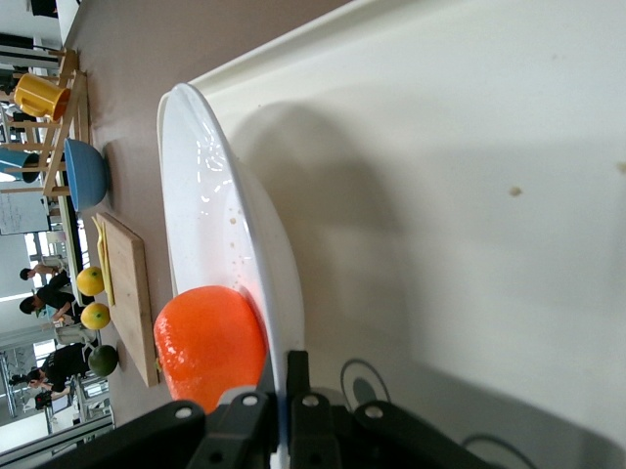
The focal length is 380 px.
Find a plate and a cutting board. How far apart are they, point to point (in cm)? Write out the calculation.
Plate: pixel (227, 236), depth ≈ 24.0 cm
Cutting board: pixel (131, 317), depth ≈ 61.3 cm
Gap across the image ≈ 27.7 cm
Depth gap = 61.3 − 24.0 = 37.3 cm
Distance = √(gap across the image² + depth gap²) = √(27.7² + 37.3²) = 46.5 cm
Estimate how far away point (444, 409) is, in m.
0.14
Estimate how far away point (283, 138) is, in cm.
20.7
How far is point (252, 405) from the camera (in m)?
0.12
